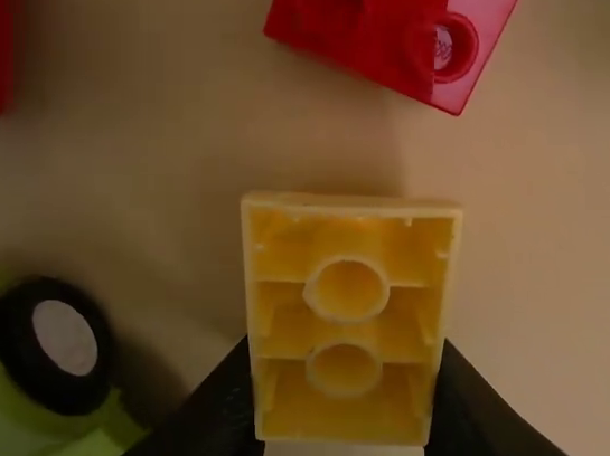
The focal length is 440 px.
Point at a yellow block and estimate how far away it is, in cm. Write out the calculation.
Location: (350, 330)
Edge pixels: (247, 315), (443, 323)
Apparent size = √((443 - 247)² + (323 - 315)²) = 196 px
Actual size ≈ 3.3 cm
Distance = focal length · actual size / apparent size = 440 · 3.3 / 196 = 7.4 cm
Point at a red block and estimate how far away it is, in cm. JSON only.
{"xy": [405, 9], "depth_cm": 6.2}
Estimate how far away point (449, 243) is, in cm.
6.8
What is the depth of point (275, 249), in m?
0.074
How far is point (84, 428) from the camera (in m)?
0.074
